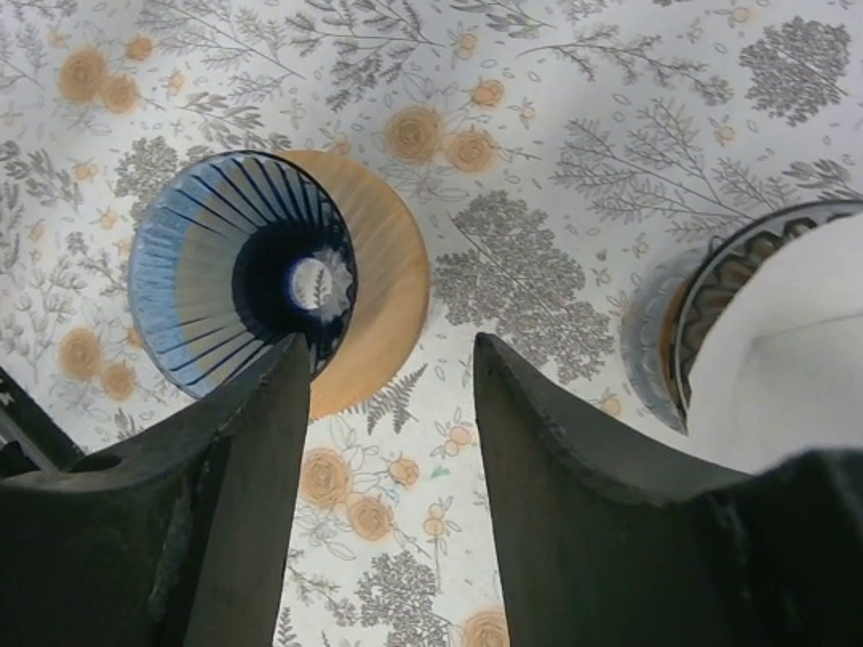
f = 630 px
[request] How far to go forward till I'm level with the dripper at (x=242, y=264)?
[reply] 10.5 centimetres
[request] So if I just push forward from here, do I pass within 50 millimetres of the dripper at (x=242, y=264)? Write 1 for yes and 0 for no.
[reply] 0
